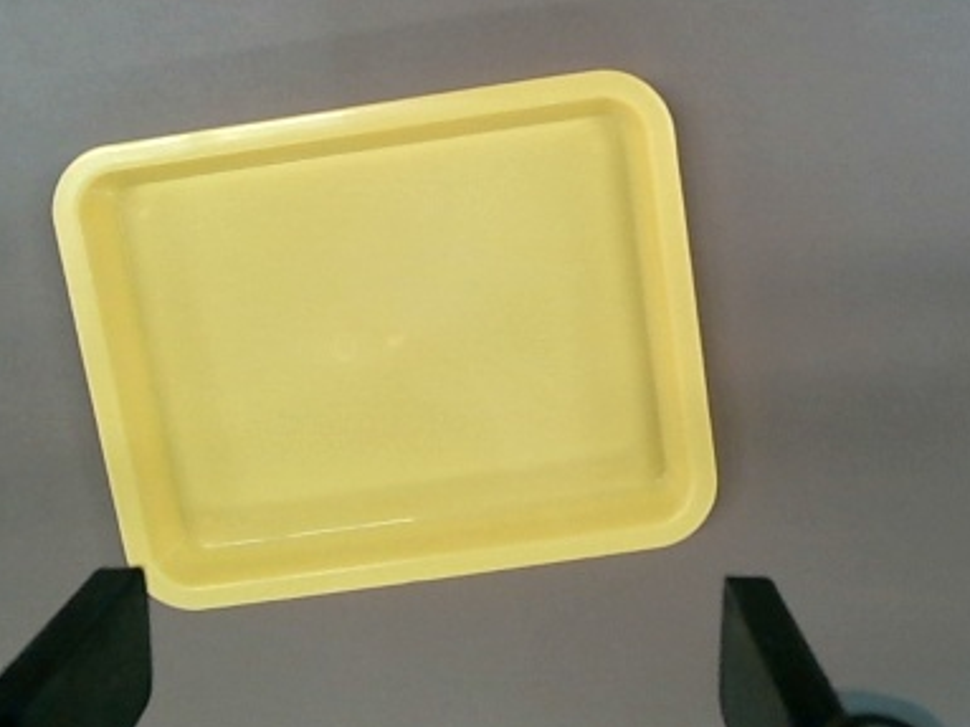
Q1. The yellow tray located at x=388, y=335 left of the gripper? Answer in JSON.
A1. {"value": true}

Q2. how far till the fingertips are even with the yellow tray
(Unit: centimetres) No need to be exact. Answer in JSON.
A2. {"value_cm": 39}

